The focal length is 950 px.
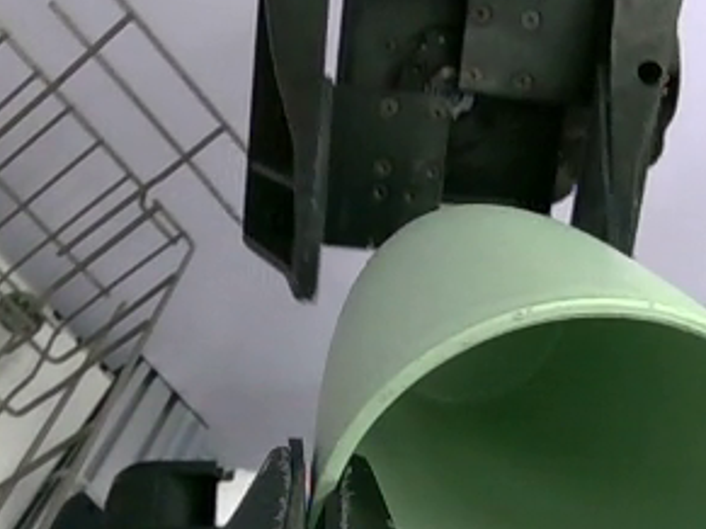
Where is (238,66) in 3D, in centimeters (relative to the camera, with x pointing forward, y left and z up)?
(74.9, 8.7, 15.0)

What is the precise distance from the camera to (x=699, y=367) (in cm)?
16.2

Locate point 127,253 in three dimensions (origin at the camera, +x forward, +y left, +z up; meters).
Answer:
(0.799, 0.188, 0.008)

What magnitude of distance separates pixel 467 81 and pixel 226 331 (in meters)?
0.58

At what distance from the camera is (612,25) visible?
26.9cm

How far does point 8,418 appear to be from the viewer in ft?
2.20

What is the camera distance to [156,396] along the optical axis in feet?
2.77

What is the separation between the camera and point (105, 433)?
0.76 m

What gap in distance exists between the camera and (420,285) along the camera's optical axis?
149 mm

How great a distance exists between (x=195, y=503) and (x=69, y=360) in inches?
10.46

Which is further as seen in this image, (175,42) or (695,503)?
(175,42)

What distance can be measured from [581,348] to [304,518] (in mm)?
114

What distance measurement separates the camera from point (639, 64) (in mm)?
267

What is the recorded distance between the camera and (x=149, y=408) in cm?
82.7

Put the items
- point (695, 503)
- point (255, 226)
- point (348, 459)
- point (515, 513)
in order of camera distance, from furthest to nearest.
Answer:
point (255, 226)
point (515, 513)
point (695, 503)
point (348, 459)

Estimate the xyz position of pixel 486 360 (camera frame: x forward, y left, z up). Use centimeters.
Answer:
(22.4, -3.2, -2.3)

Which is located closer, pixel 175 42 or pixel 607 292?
pixel 607 292

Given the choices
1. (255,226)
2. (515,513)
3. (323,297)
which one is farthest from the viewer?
(323,297)

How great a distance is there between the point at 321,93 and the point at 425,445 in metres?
0.10

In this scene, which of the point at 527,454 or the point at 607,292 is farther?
the point at 527,454

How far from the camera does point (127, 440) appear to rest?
30.53 inches

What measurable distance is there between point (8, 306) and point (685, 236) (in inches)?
20.69
